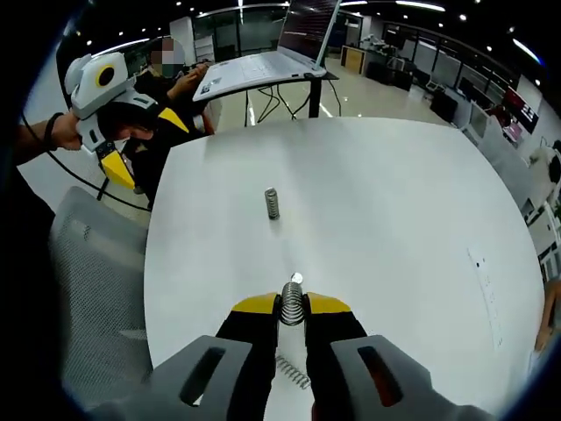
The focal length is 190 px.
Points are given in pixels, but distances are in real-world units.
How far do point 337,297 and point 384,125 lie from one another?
1.601 feet

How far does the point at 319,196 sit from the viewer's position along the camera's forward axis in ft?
0.97

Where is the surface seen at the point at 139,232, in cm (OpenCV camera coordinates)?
(-26.0, 3.2, 24.9)

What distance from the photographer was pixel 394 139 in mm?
407

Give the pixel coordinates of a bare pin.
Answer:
(298, 279)

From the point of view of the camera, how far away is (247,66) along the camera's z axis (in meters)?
0.35

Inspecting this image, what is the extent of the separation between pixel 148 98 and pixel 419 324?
0.47 m

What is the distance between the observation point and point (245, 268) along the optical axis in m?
0.23

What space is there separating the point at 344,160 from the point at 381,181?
85 millimetres

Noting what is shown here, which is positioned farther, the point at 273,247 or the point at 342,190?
the point at 342,190

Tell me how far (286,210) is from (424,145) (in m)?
0.47

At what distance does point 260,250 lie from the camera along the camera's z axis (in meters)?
0.24

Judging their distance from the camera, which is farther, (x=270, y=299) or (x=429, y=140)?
(x=429, y=140)

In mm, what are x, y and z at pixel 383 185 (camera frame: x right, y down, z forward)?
(179, -54, 311)

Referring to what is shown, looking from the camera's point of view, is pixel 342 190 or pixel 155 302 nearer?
pixel 155 302

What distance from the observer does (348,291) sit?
0.21 m

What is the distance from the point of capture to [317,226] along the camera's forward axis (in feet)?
0.87

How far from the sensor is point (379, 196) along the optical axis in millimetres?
296
